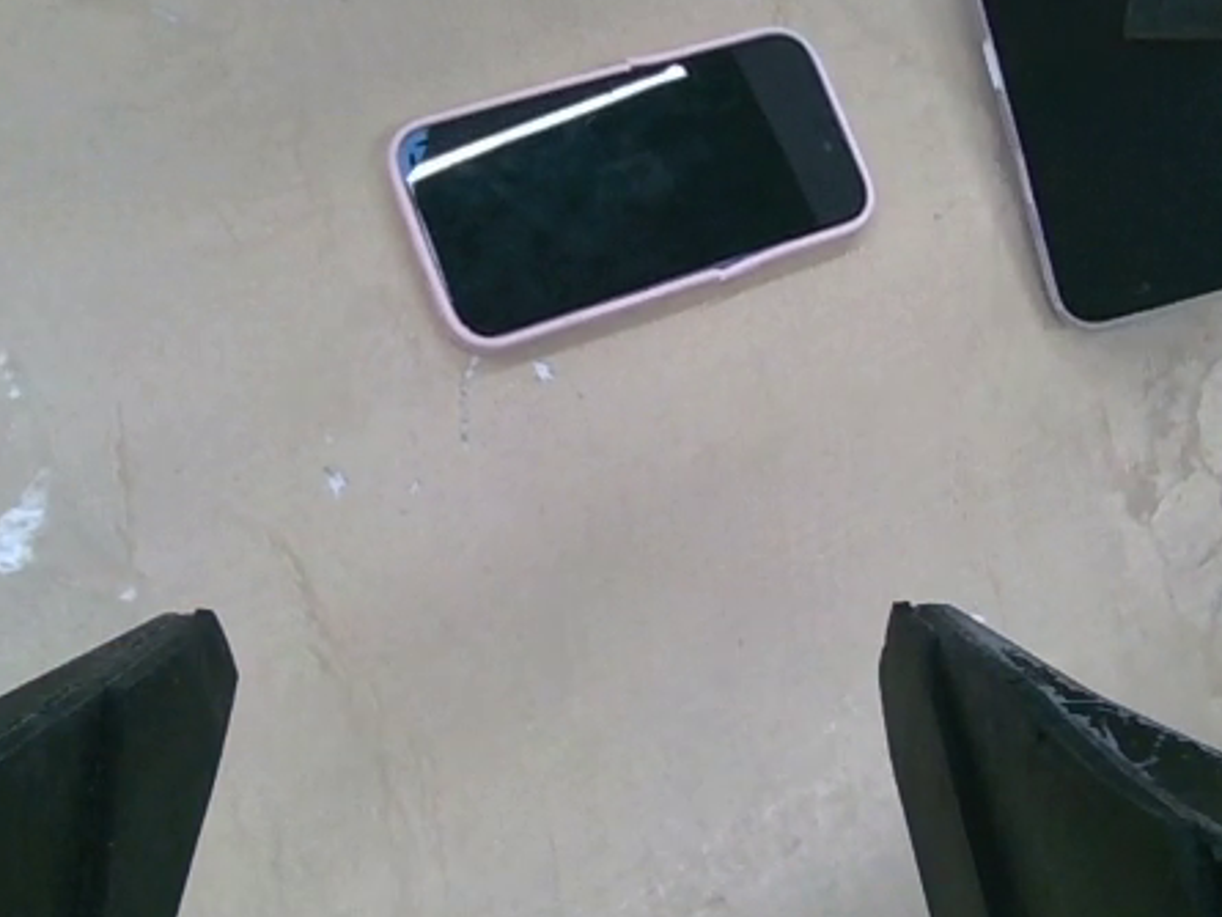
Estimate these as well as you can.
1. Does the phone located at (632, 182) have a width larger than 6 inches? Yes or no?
No.
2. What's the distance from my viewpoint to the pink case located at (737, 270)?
About 14.8 inches.
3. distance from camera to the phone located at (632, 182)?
About 14.6 inches.
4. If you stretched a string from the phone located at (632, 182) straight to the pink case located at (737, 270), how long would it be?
About 1.7 inches.
